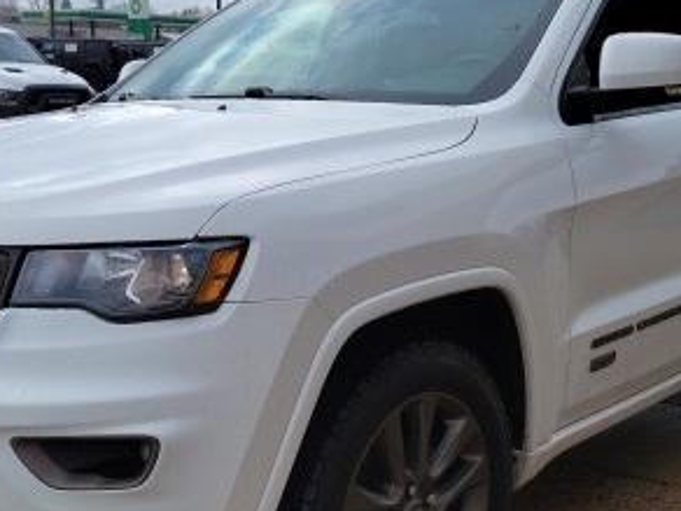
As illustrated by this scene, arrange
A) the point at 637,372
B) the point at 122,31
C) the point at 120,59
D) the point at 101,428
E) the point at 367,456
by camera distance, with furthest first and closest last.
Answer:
the point at 122,31, the point at 120,59, the point at 637,372, the point at 367,456, the point at 101,428

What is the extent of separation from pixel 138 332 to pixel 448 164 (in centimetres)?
93

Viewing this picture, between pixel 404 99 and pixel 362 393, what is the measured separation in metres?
1.00

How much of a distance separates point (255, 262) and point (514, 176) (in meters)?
0.91

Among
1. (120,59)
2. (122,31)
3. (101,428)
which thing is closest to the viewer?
(101,428)

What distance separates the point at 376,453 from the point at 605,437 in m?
2.49

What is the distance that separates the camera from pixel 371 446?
2729mm

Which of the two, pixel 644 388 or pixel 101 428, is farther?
pixel 644 388

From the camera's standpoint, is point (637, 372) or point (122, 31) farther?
point (122, 31)

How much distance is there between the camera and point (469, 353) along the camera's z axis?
3032 millimetres

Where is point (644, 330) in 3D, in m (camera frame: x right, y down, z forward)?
(0.89, 0.22, 3.65)

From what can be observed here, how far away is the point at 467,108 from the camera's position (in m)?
3.17

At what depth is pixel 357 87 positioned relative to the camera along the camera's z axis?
3480mm

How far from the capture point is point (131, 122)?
3330 millimetres

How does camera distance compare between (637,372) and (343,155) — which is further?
(637,372)

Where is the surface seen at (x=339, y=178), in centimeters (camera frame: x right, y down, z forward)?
(0, -16, 264)

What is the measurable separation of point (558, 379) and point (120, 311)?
1376mm

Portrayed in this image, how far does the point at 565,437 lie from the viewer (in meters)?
3.40

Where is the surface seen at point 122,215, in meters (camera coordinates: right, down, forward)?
(-0.42, -0.08, 2.40)

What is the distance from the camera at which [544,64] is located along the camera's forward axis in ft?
11.0

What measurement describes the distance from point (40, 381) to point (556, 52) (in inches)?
69.2

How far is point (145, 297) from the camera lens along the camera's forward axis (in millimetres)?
2346

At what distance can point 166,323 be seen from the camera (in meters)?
2.33
